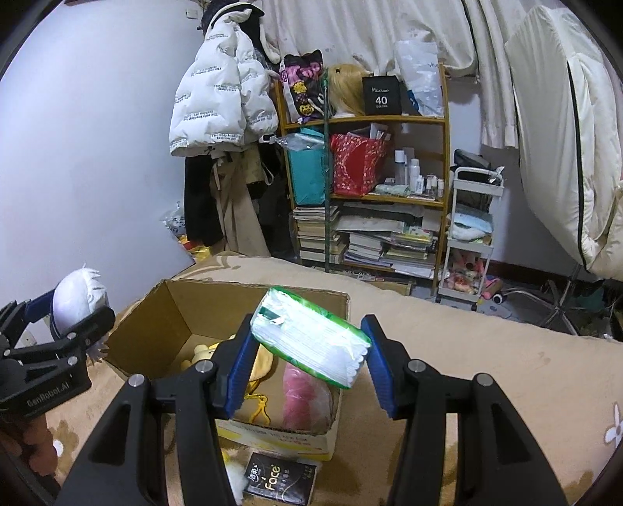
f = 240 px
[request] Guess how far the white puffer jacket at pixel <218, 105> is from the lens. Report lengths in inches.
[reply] It's roughly 27.4 inches from the lens.
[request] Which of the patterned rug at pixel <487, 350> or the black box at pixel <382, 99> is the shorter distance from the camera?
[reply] The patterned rug is closest.
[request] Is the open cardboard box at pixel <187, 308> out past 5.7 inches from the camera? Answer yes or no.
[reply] Yes.
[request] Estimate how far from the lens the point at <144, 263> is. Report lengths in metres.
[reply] I'd estimate 1.060 metres.
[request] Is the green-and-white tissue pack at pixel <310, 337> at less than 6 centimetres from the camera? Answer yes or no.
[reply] No.
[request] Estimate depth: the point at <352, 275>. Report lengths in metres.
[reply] Its depth is about 1.148 metres.
